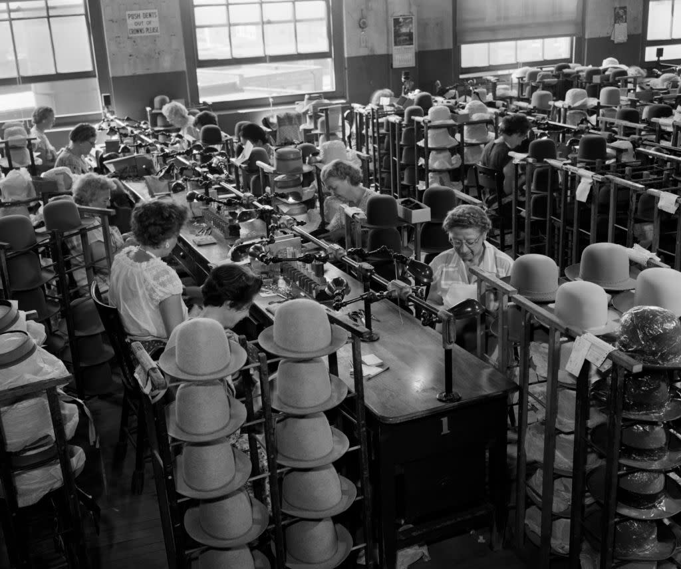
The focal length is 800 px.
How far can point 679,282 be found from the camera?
3189 millimetres

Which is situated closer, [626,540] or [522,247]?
[626,540]

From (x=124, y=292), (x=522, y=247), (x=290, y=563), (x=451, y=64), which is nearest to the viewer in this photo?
(x=290, y=563)

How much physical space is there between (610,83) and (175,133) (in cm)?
725

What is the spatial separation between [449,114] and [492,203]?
1.58 meters

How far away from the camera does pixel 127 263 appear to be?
4.18 meters

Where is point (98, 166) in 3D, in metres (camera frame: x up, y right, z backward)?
(1.36, -2.78, -9.14)

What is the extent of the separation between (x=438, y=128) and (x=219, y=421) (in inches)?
263

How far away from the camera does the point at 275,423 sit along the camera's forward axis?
329 centimetres

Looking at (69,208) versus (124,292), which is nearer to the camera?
(124,292)

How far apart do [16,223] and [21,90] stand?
9.07 m

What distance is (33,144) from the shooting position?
10.0 meters

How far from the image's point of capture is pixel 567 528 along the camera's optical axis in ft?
11.6

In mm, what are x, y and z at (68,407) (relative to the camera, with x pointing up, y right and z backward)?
(-590, -1307, -3820)

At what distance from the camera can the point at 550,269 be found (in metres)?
3.62

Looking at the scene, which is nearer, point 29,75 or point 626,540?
point 626,540

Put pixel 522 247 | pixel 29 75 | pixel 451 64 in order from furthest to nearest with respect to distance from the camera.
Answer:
pixel 451 64
pixel 29 75
pixel 522 247

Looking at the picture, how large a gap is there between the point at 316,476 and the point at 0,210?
4.49 metres

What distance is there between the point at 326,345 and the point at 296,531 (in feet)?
2.71

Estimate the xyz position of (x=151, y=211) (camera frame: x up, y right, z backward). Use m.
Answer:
(0.38, -0.98, -4.14)

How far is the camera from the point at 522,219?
8211 mm

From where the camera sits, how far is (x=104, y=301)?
173 inches

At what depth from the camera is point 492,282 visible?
350 centimetres
